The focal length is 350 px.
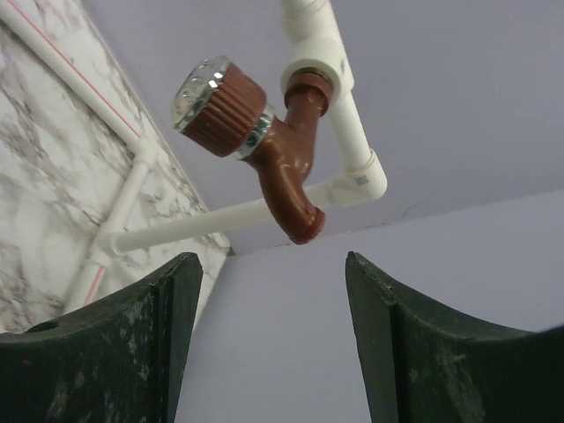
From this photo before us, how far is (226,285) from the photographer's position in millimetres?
740

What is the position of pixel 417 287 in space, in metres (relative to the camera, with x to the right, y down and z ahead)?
(0.214, 0.119, 0.557)

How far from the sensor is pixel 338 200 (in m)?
0.327

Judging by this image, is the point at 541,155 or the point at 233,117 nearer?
the point at 233,117

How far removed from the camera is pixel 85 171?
19.06 inches

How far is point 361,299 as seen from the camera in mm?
116

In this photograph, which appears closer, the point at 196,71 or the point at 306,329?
the point at 196,71

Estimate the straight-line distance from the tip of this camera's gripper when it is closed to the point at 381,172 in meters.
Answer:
0.191

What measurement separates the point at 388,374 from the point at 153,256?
545 mm

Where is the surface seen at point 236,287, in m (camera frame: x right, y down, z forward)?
(-0.101, 0.155, 0.726)

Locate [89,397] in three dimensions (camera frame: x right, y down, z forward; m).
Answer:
(-0.038, 0.036, 0.067)

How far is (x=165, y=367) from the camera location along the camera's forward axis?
10.5cm

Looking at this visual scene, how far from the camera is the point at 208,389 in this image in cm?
54.7

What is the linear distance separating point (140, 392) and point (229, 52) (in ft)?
1.851

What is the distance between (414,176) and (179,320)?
23.25 inches

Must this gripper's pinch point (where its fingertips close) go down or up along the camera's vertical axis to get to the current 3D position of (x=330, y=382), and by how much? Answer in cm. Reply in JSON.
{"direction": "down", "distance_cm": 21.9}

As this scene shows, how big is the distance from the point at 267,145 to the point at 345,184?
6.74 inches

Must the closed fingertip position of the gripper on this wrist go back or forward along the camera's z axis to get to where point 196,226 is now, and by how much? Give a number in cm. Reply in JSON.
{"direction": "forward", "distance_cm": 24.9}

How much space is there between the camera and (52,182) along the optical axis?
0.435 m

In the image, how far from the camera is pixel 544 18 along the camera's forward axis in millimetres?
453

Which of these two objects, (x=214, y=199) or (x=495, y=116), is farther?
(x=214, y=199)

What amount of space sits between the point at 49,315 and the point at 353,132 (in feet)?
1.300

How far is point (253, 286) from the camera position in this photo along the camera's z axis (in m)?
0.709

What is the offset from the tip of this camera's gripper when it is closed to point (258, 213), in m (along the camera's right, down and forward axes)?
(-0.022, -0.020, 0.216)

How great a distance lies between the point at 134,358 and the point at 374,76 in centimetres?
55.0

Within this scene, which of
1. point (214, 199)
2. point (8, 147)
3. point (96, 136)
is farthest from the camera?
point (214, 199)

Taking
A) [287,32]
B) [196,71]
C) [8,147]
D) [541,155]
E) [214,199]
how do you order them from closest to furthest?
1. [196,71]
2. [287,32]
3. [8,147]
4. [541,155]
5. [214,199]
